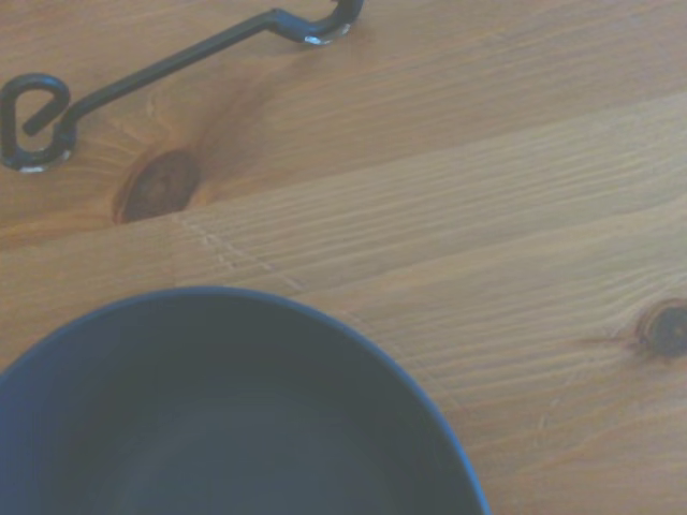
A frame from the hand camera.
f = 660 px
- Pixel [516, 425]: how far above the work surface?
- It's 0.0 cm up.
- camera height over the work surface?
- It's 18.8 cm up.
